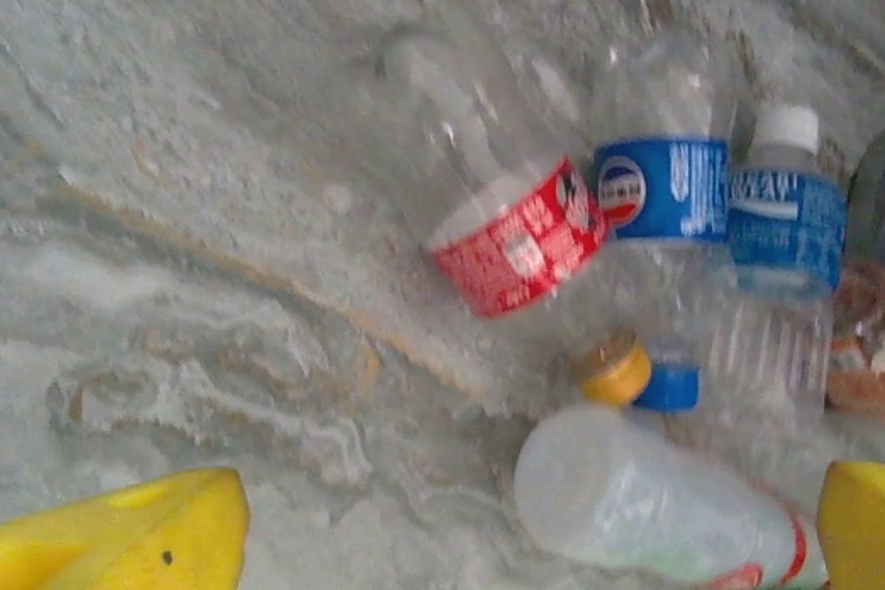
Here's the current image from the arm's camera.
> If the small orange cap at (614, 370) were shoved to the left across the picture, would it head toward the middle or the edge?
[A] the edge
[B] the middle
[B]
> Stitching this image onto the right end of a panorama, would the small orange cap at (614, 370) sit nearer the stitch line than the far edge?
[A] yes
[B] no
[B]
